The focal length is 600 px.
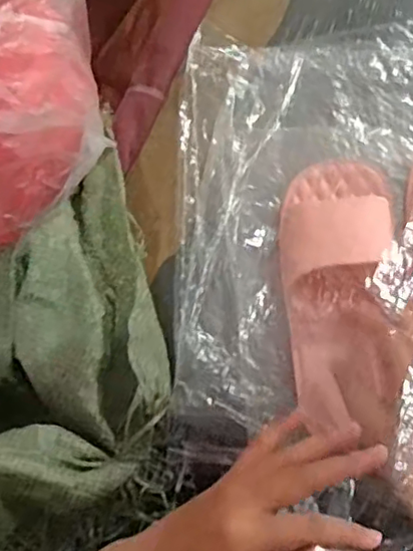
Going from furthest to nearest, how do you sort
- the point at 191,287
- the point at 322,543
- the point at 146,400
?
1. the point at 191,287
2. the point at 146,400
3. the point at 322,543

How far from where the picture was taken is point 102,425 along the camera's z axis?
468 millimetres

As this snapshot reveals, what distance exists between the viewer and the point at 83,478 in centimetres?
43.0

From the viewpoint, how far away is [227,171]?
525mm

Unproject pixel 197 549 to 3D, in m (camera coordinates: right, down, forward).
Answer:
(-0.003, 0.147, 0.335)

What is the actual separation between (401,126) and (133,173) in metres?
0.252

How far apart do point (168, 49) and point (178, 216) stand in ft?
0.585

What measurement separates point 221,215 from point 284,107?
0.122 m

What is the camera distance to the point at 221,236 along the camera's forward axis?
1.677 feet

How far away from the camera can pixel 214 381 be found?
475mm

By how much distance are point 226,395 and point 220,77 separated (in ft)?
0.965

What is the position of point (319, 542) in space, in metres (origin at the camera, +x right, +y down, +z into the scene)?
(0.061, 0.142, 0.322)

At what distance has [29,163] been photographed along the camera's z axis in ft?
1.632

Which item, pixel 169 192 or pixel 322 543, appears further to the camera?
pixel 169 192

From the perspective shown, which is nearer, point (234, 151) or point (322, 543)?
point (322, 543)

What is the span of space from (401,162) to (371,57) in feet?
0.374

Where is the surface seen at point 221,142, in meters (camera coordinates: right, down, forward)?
(0.014, -0.121, 0.537)

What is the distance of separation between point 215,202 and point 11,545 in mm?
295

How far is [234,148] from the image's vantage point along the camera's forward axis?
0.531 metres

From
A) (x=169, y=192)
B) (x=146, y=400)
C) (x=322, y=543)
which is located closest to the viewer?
(x=322, y=543)

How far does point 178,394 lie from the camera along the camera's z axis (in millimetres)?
471

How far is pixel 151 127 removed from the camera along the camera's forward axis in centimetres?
57.1

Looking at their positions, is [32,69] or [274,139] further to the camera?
[274,139]
